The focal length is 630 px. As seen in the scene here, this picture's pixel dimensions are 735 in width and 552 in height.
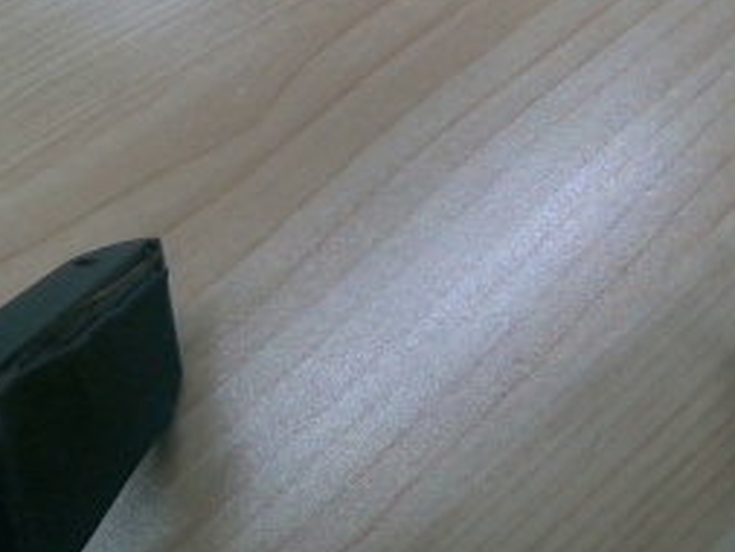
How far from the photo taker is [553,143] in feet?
0.382

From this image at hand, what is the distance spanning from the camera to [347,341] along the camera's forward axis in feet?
0.341

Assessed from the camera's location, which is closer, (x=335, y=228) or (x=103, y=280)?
(x=103, y=280)

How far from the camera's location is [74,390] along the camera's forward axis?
70 millimetres

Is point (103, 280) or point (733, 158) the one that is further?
point (733, 158)

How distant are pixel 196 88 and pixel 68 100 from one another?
0.95 inches

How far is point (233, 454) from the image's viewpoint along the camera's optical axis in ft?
0.323

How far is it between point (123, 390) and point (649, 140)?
9.9 centimetres

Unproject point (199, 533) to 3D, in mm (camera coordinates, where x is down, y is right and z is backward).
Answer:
(38, -24, -94)

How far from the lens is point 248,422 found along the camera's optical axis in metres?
0.100

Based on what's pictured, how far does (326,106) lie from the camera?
0.123 m

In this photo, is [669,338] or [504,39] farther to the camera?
[504,39]

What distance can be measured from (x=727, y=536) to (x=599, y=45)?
9.4 cm

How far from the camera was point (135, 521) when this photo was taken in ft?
0.313

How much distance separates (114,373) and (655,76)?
11.0 centimetres

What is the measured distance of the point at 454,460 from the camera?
9.5 cm

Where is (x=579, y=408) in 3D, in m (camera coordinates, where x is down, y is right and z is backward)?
(0.021, 0.034, -0.097)

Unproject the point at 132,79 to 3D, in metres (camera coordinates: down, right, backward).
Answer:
(-0.038, -0.045, -0.128)

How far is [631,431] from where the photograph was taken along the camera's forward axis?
0.095 meters

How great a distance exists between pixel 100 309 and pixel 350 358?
0.040 meters

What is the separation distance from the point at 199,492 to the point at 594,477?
60 mm

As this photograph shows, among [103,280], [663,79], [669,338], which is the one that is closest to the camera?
[103,280]

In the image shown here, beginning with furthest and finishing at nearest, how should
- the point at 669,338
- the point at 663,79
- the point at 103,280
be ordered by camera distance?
the point at 663,79 > the point at 669,338 > the point at 103,280
